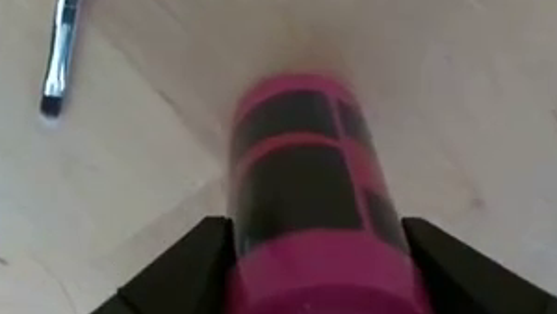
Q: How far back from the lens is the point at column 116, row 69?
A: about 139 millimeters
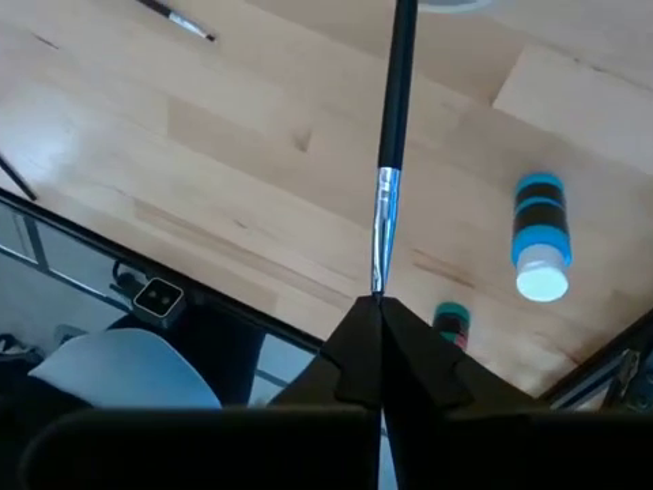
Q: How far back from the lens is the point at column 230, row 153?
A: about 394 millimeters
